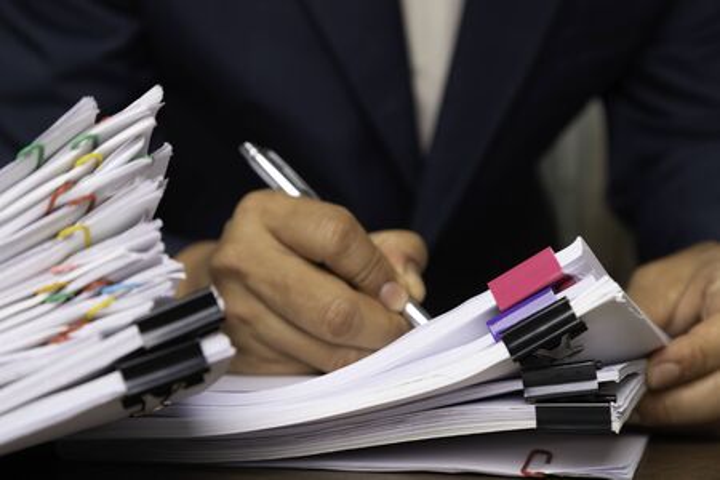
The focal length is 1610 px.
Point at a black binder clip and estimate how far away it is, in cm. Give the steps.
Position in the image: (183, 319)
Edge pixels: (141, 332), (221, 306)
Size in pixels = sqrt((221 - 141)^2 + (332 - 306)^2) = 84 px
Real size: about 3.4 cm
Distance = focal length * real size / size in pixels = 1610 * 3.4 / 84 = 65.2 cm
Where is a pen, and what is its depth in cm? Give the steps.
Position in the image: (303, 189)
Edge pixels: (245, 143), (426, 322)
Size in pixels = sqrt((426 - 245)^2 + (322 - 143)^2) = 255 px
Real size: about 14.8 cm
Distance = focal length * real size / size in pixels = 1610 * 14.8 / 255 = 93.4 cm
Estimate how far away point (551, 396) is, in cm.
72.8
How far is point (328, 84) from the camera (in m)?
1.202
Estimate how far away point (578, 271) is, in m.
0.726
